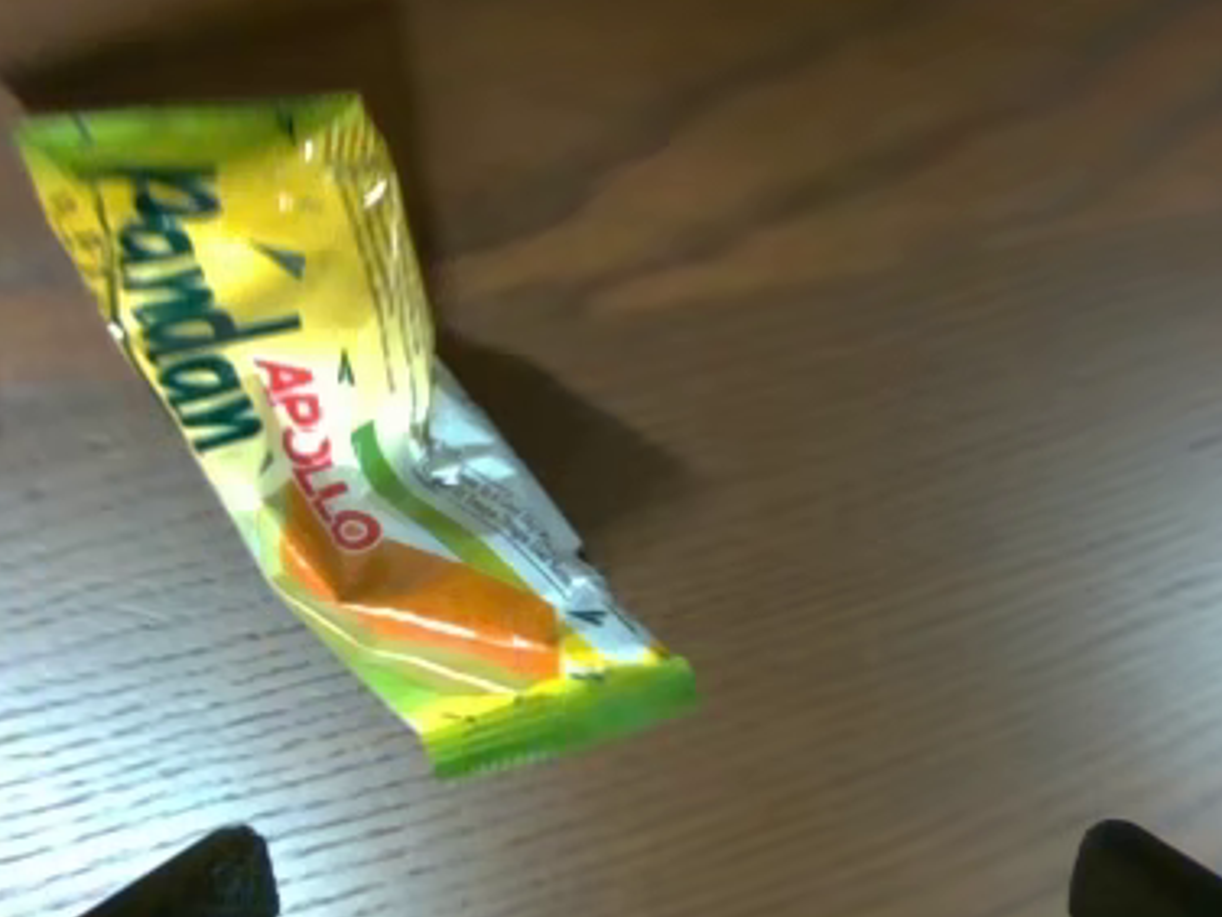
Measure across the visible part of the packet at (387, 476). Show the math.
Physical span ≈ 11.4 cm
Opposite edges: (172, 108), (547, 751)
Span in pixels = √((547 - 172)² + (751 - 108)²) = 744 px
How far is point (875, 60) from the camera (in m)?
0.188
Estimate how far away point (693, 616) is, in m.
0.212
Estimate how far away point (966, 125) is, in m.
0.197
